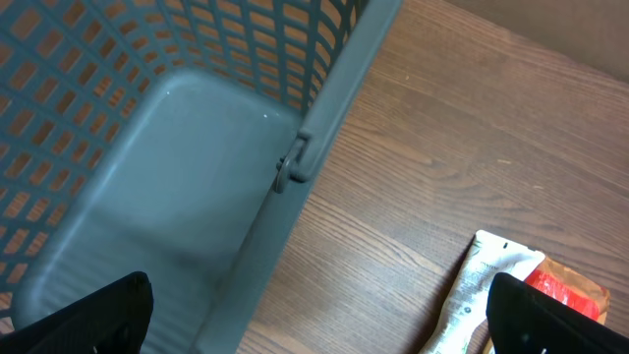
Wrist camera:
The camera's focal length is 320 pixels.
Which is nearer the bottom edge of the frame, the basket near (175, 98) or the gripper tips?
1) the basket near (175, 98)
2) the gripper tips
2
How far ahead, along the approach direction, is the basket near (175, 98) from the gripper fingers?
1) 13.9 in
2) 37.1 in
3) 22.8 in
1
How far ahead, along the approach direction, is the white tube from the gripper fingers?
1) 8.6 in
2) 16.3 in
1
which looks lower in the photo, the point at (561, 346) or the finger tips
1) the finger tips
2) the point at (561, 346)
2
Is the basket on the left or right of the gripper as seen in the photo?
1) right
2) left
2
